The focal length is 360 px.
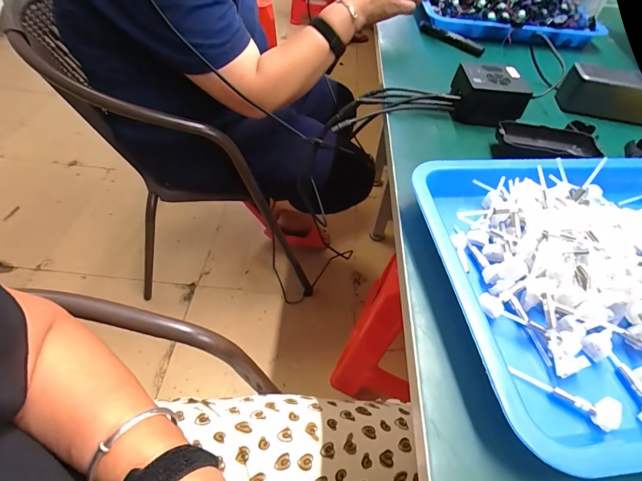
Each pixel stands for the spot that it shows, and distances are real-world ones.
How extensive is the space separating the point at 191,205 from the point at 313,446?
3.671 feet

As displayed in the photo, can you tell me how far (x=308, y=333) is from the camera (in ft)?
3.446

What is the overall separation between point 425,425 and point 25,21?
935 mm

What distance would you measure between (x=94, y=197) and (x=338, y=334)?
1.163 m

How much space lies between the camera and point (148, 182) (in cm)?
85.2

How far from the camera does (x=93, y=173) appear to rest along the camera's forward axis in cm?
155.2

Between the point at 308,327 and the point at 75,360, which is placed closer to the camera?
the point at 75,360

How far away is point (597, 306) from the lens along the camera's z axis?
262mm

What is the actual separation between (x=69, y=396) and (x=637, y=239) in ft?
1.495

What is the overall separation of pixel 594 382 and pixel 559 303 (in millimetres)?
56

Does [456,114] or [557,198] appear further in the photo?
[456,114]

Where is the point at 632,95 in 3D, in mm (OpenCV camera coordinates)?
(412, -193, 471)

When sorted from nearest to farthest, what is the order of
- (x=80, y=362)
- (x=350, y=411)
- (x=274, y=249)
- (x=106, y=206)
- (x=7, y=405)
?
1. (x=7, y=405)
2. (x=80, y=362)
3. (x=350, y=411)
4. (x=274, y=249)
5. (x=106, y=206)

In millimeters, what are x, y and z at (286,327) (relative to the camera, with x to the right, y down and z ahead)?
(-101, 258, 1058)

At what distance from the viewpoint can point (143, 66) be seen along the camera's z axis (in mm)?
642

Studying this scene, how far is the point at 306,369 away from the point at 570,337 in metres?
0.825

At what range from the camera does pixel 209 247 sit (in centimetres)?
141.1

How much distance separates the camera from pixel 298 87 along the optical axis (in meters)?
0.624

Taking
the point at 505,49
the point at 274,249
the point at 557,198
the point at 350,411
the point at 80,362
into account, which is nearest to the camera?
the point at 80,362

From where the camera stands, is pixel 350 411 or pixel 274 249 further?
pixel 274 249

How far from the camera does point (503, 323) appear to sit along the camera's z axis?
0.270 meters

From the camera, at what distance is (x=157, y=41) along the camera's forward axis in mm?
560

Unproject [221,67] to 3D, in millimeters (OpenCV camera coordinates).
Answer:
(-164, -283, 583)
